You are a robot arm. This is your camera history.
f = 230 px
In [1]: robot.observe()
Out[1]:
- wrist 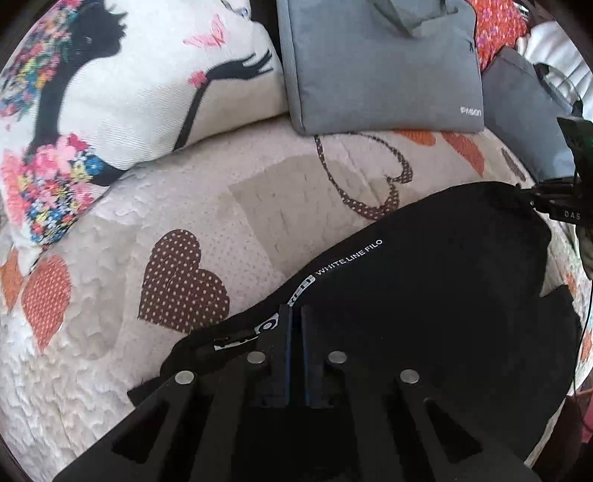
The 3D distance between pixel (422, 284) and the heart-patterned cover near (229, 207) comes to one hundred fifty-nine millimetres.
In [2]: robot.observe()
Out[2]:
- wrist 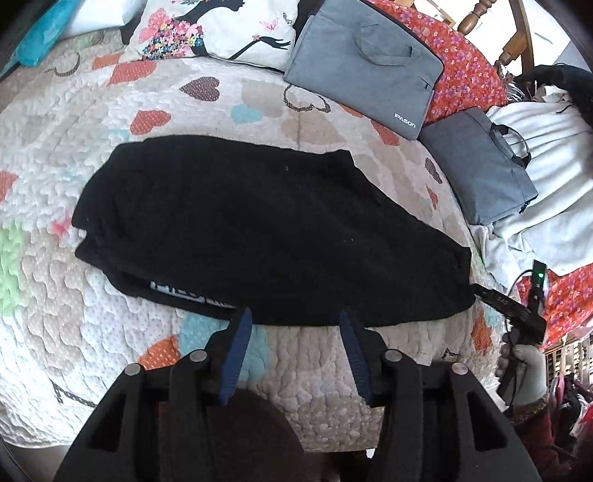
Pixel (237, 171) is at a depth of two hundred twenty-eight millimetres.
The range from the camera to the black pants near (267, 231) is two hundred fifteen millimetres.
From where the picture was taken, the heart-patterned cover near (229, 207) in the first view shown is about one hundred eighty millimetres away.
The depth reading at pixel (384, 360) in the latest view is seventy millimetres.
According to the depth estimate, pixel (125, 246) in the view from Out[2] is one hundred forty-three millimetres from the camera.
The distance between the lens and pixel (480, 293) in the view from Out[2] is two hundred ninety-nine millimetres.
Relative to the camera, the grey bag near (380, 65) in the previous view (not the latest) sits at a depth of one hundred ninety-two millimetres.
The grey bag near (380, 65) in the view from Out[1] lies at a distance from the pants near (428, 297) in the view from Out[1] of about two hundred forty-three millimetres.
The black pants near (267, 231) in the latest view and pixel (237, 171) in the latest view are seventy-three millimetres apart.
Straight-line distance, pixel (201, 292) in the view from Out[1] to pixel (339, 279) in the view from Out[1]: ninety-five millimetres.
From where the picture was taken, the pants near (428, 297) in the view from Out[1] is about one hundred forty-three millimetres away.
